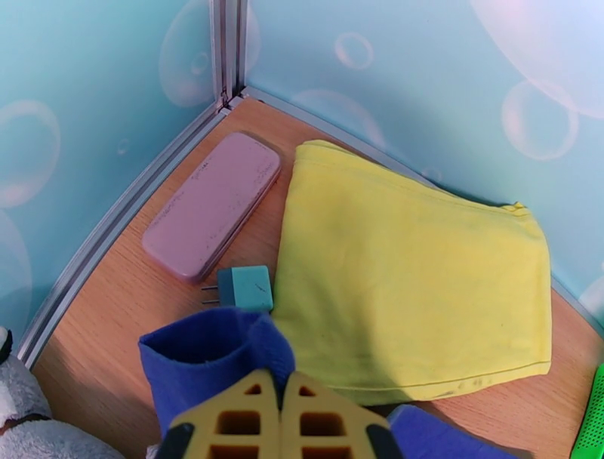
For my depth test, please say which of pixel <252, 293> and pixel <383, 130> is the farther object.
pixel <383, 130>
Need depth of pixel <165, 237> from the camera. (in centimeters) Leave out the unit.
27.9
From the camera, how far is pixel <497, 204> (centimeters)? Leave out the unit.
36.8
